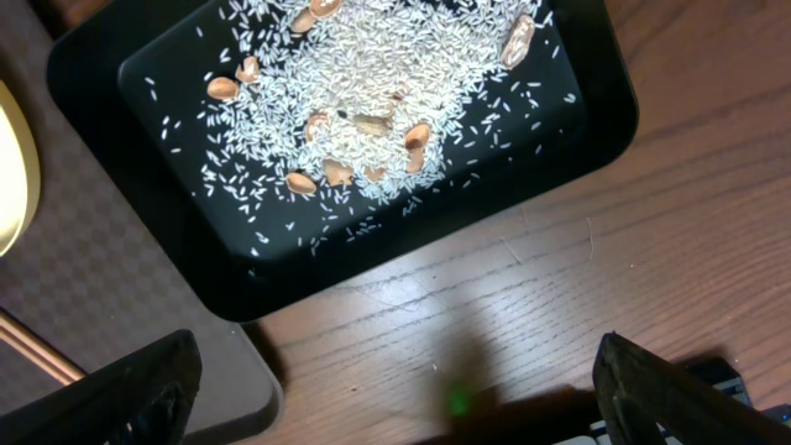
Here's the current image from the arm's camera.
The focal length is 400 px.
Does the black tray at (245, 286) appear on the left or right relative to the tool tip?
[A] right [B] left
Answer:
B
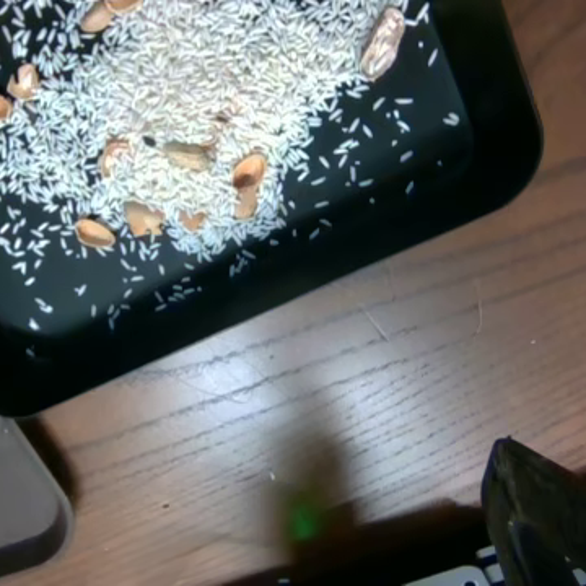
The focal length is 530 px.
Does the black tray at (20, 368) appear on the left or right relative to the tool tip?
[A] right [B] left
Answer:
B
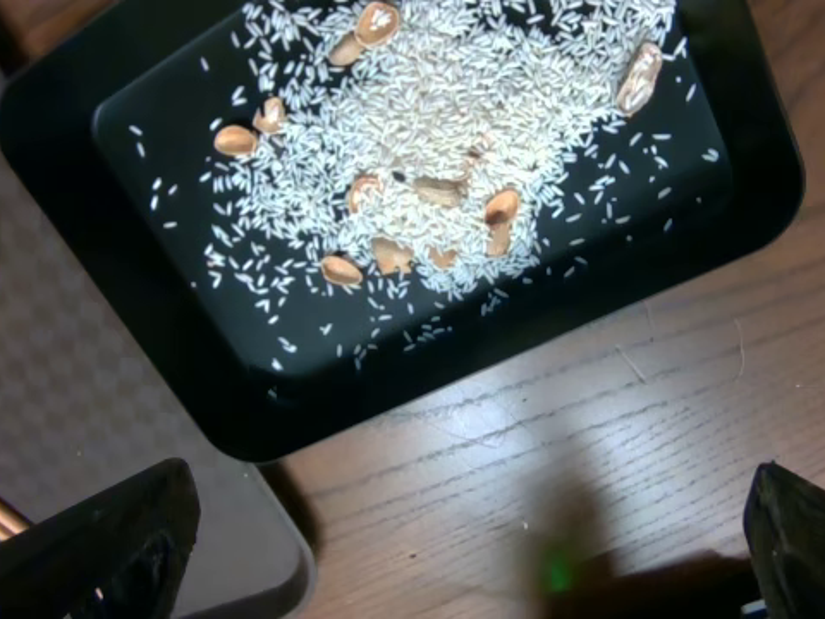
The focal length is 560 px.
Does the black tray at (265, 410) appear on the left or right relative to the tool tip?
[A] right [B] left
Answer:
B
